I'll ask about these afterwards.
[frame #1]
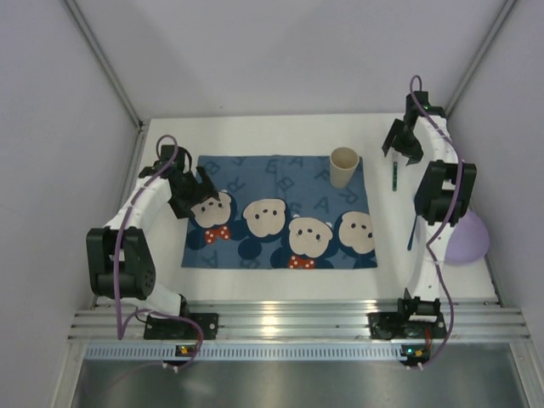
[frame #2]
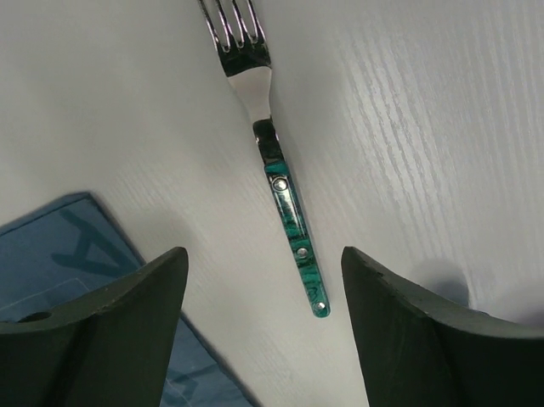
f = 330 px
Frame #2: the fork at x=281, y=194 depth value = 182 mm
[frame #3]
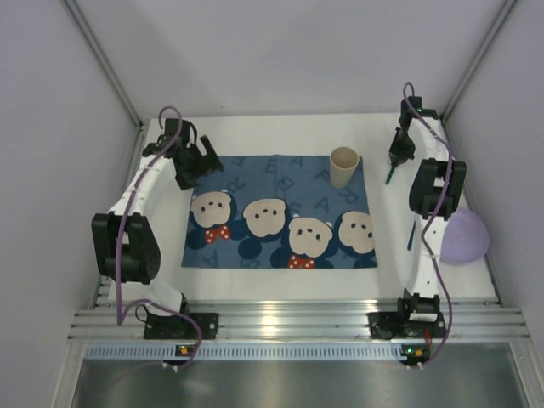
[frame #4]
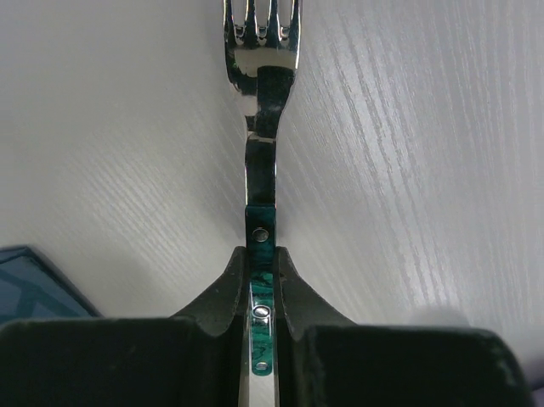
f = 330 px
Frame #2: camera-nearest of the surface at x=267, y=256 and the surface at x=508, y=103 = the surface at x=508, y=103
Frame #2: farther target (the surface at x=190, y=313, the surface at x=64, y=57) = the surface at x=190, y=313
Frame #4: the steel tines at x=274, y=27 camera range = 105 mm
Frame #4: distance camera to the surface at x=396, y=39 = 113 mm
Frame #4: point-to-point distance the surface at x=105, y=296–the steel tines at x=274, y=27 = 153 mm
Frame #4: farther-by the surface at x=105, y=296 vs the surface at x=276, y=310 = 94 mm
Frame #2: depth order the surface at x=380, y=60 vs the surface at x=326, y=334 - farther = the surface at x=326, y=334
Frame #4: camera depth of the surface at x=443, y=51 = 115 mm
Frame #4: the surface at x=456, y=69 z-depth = 118 mm
